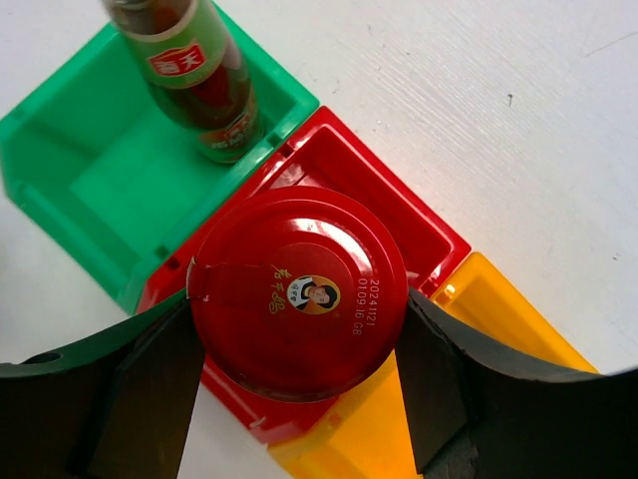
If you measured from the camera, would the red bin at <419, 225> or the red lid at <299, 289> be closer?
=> That's the red lid.
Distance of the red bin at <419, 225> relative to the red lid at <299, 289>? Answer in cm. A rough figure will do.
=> Estimated: 13 centimetres.
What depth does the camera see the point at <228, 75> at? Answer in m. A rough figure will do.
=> I'd estimate 0.18 metres.
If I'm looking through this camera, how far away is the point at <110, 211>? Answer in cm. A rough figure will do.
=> It's about 29 centimetres away.
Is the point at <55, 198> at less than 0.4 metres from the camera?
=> Yes.
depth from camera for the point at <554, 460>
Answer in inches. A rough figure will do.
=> 2 inches or so.
